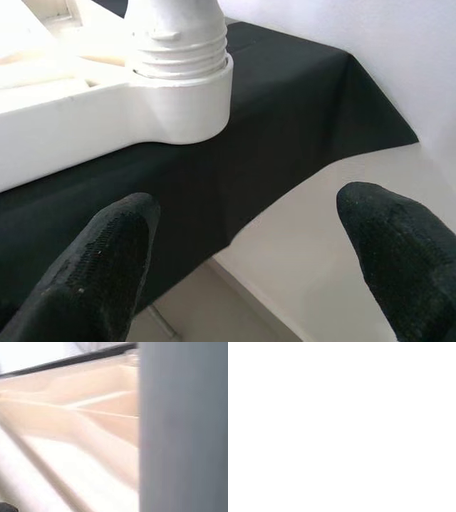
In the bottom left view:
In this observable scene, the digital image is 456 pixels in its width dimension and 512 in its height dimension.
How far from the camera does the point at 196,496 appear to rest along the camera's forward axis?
2.72 inches

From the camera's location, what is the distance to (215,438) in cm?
6.4

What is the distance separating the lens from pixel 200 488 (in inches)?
2.67

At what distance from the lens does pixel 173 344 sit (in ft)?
0.273

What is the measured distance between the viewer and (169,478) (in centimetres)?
7.5

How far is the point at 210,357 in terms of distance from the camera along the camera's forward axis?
7.0 cm

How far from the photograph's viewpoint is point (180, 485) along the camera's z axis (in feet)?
0.237

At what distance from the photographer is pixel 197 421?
0.067 metres

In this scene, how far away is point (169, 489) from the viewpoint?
2.98 inches
